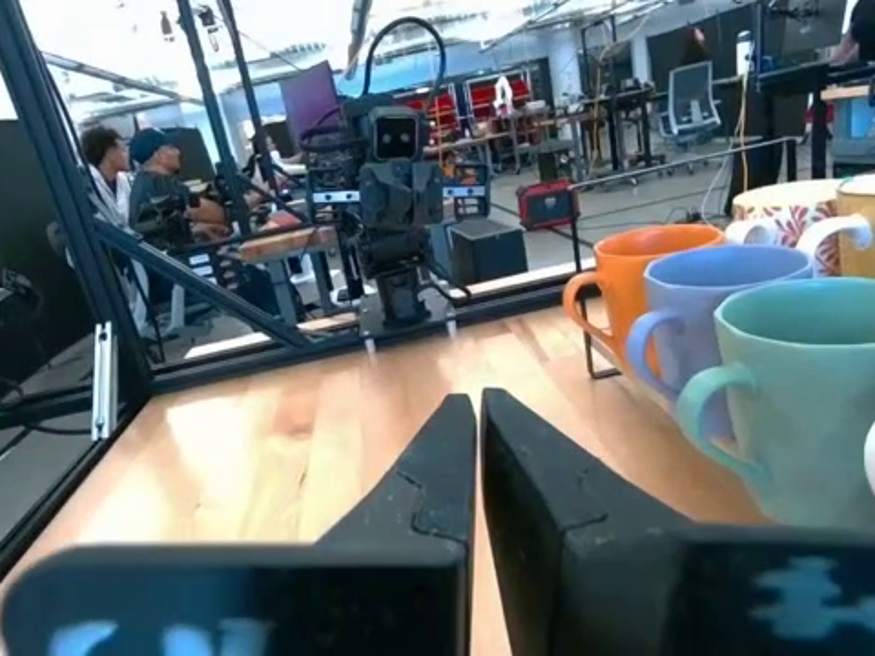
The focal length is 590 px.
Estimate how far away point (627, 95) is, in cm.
503.5
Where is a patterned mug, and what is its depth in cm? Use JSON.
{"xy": [782, 208], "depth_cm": 42.7}
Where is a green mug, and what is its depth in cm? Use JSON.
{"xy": [855, 348], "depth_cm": 22.9}
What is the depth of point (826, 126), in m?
2.95
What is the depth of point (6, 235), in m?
3.95
